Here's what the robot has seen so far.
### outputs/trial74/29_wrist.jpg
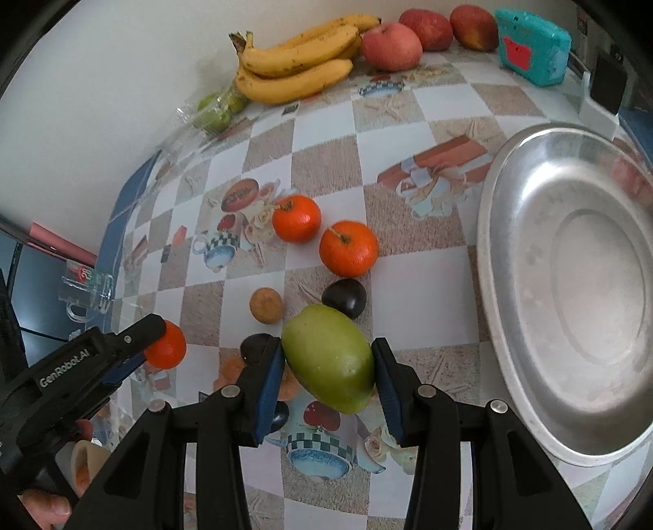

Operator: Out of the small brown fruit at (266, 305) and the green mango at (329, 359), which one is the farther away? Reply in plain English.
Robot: That's the small brown fruit.
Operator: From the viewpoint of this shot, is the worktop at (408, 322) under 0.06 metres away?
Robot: no
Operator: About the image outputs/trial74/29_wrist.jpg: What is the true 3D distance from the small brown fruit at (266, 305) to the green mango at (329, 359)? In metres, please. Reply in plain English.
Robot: Around 0.083 metres, point to point.
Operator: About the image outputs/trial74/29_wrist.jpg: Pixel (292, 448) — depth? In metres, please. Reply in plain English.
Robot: 0.147 metres or so.
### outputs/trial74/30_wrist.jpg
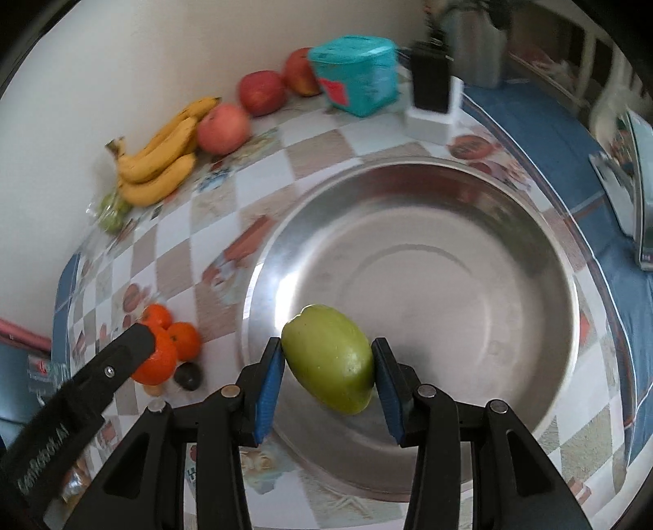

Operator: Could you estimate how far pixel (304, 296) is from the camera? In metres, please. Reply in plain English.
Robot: 0.189 metres, roughly.
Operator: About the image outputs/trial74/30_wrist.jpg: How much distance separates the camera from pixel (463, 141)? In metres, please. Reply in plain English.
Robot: 0.197 metres.
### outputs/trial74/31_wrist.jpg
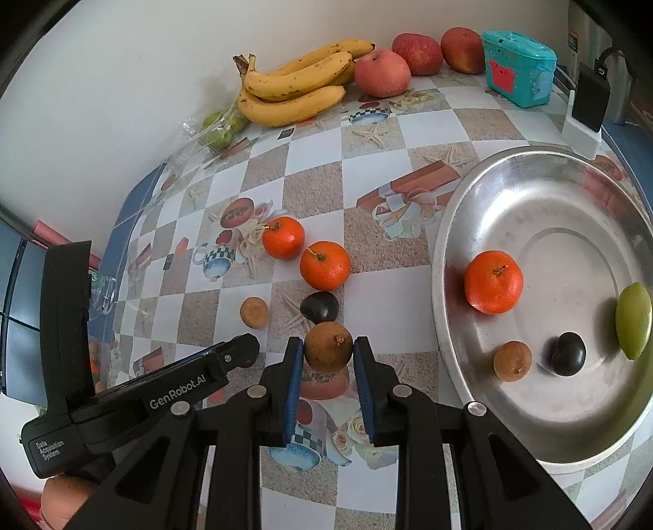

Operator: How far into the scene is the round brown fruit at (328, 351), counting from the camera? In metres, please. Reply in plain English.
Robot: It's 0.113 metres away.
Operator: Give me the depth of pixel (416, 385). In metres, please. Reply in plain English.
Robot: Around 0.144 metres.
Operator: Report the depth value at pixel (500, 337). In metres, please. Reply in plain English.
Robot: It's roughly 0.131 metres from the lens.
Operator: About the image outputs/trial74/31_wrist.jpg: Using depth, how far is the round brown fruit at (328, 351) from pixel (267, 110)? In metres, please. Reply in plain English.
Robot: Looks like 0.333 metres.
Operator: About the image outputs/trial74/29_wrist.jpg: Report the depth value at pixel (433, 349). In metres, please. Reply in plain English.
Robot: Somewhere near 0.134 metres.
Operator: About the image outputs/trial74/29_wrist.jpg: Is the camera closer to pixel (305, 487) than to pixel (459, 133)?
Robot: yes
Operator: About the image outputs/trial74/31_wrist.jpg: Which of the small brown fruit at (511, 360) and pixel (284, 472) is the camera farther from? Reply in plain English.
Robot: Pixel (284, 472), by depth.
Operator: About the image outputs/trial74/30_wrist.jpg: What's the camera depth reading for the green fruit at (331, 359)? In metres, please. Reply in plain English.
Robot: 0.095 metres, roughly.
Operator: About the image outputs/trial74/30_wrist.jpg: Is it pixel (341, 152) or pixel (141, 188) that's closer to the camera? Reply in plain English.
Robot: I'd say pixel (341, 152).
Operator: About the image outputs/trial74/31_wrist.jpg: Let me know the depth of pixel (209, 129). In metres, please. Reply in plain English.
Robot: It's roughly 0.306 metres from the lens.
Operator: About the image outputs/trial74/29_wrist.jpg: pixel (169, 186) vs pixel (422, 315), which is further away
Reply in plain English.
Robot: It would be pixel (169, 186).
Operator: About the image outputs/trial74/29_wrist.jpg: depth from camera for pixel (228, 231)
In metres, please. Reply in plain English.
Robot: About 0.234 metres.
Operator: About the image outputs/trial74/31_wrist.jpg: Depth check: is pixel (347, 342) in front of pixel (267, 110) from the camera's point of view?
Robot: yes
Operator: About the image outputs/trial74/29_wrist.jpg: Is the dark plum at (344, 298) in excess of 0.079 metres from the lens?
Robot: yes
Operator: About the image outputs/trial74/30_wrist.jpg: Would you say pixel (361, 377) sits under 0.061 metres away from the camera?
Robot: no
